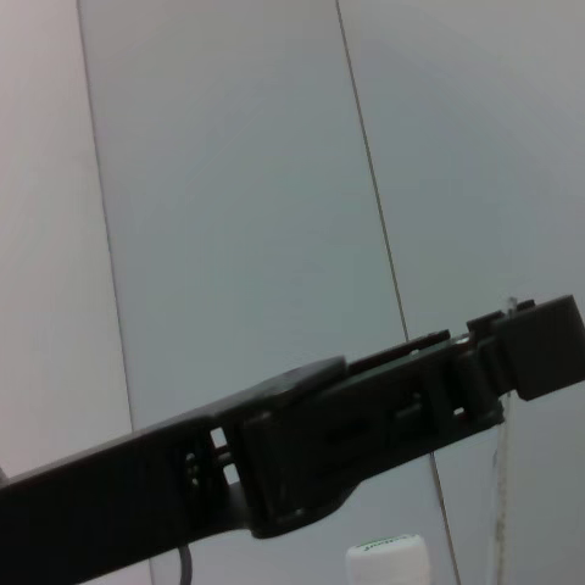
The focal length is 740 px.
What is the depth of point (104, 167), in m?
0.86
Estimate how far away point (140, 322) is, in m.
0.81
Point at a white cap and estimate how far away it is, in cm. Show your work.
Position in the image: (388, 561)
Endpoints: (346, 560), (428, 560)
Apparent span = 428 - 346 = 82 px
Real span ≈ 3.1 cm
Depth = focal length × real span / apparent span = 740 × 3.1 / 82 = 28.0 cm
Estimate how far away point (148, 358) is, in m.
0.80
